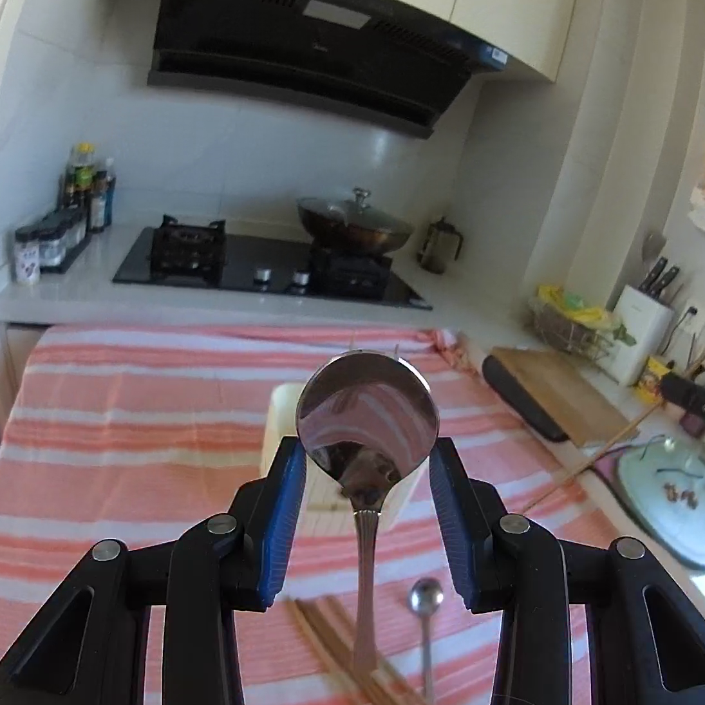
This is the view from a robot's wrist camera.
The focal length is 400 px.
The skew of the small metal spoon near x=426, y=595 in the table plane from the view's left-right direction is 84°.
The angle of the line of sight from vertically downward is 61°.
